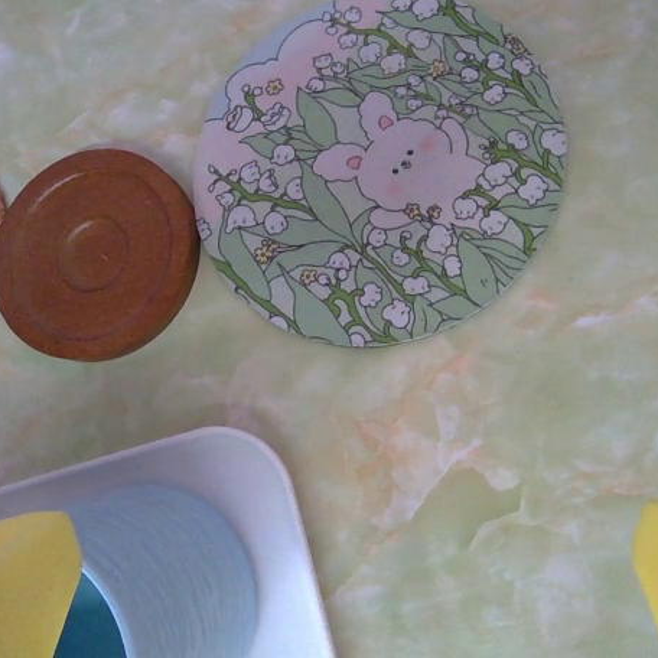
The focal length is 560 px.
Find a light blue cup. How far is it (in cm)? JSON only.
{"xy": [165, 589], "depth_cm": 18.5}
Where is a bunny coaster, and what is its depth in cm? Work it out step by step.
Position in the image: (380, 166)
Edge pixels: (213, 262), (545, 78)
Apparent size = sqrt((545 - 213)**2 + (262 - 78)**2) = 380 px
True size ~ 17.9 cm
Distance from the camera = focal length * true size / apparent size = 560 * 17.9 / 380 = 26.4 cm
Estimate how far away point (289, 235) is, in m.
0.269
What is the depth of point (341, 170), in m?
0.270
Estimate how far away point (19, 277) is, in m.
0.283
